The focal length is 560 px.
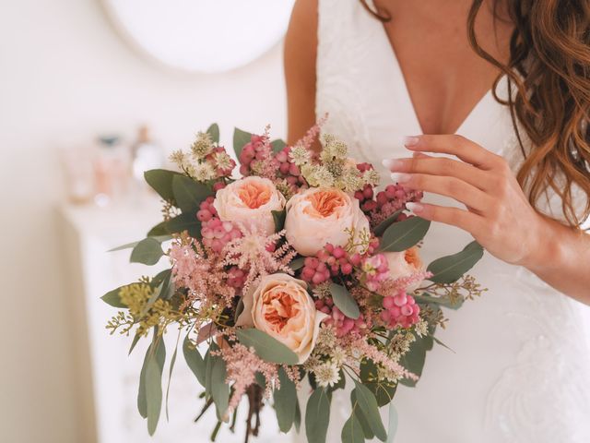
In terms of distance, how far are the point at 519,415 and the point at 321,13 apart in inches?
28.6

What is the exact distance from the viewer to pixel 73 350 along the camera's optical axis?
169cm

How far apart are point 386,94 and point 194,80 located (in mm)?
952

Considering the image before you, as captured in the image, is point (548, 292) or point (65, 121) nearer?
point (548, 292)

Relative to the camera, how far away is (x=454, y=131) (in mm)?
856

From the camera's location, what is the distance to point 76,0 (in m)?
1.51

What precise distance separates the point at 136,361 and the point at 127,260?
0.89 feet

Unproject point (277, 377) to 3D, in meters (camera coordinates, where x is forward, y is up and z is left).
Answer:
(0.57, -0.16, 0.02)

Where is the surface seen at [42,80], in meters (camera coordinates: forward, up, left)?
(1.52, 0.38, 0.68)

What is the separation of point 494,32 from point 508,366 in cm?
51

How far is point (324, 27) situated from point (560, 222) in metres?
0.51

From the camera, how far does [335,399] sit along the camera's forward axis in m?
0.93

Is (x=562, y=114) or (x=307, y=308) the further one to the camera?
(x=562, y=114)

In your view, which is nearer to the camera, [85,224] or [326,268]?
[326,268]

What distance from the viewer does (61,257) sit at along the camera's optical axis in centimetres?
162

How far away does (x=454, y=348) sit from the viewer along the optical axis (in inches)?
34.2

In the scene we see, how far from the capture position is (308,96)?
3.58ft

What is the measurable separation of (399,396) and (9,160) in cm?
120

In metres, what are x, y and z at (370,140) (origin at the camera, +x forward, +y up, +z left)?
(0.92, 0.13, -0.12)

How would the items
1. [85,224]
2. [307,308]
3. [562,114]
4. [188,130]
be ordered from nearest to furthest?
[307,308]
[562,114]
[85,224]
[188,130]

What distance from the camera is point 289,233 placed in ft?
1.98

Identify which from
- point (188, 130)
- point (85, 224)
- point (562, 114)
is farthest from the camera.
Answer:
point (188, 130)

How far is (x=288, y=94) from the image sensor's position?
1.12 m
